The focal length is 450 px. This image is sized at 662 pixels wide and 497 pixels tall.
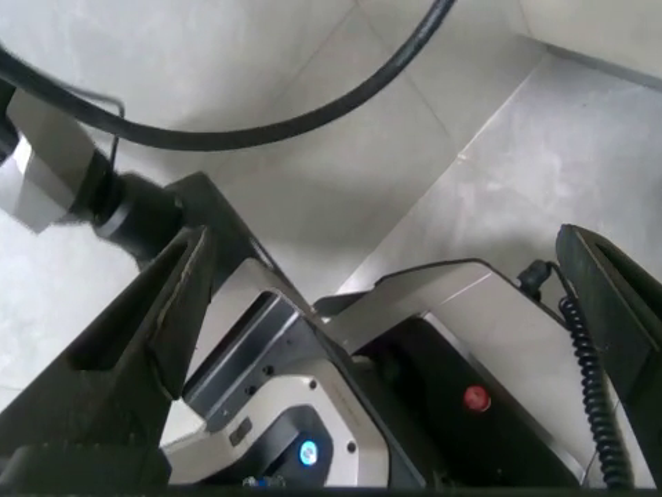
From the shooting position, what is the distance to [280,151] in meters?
0.75

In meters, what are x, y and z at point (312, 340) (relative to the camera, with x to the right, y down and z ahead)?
(-0.021, 0.105, 0.520)

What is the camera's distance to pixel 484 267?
64.5 cm

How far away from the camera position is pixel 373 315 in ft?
2.27

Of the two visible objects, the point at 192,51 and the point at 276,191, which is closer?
the point at 192,51

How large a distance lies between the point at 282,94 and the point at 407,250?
422mm

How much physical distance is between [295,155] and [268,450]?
0.47 m

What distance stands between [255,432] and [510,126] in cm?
72.1

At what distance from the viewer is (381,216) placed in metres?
0.95

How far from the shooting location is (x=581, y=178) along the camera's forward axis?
2.447ft

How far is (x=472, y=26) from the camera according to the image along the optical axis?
756 millimetres

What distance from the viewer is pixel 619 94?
732mm

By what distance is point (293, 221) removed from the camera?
861 mm

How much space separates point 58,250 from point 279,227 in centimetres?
35.3

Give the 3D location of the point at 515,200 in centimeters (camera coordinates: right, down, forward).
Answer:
(34.0, -8.8, 81.1)

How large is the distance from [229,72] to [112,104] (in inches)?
6.29

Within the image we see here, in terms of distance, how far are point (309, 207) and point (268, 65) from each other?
0.28 metres

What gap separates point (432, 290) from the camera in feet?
2.18

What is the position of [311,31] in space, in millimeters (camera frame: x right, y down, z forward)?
(-28, -313, 646)
